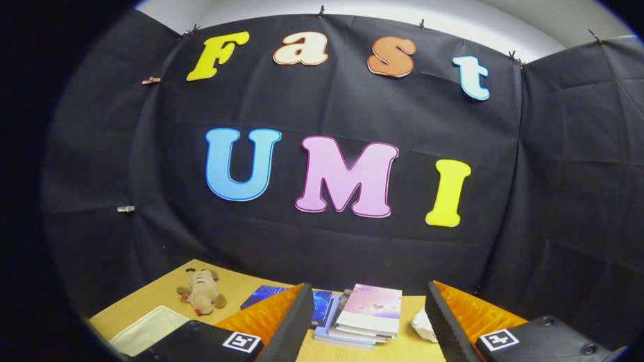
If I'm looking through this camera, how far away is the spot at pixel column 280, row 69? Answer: I'd estimate 88.1 centimetres.
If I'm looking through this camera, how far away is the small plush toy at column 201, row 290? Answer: I'd estimate 57.0 centimetres.
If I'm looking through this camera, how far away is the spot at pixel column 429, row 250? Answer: I'd estimate 79.1 centimetres.
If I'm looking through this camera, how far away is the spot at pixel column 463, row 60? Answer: I'd estimate 77.7 centimetres.
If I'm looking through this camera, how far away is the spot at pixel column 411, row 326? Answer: I'd estimate 50.4 centimetres.
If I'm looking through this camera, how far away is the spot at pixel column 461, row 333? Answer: I'd estimate 6.2 centimetres.
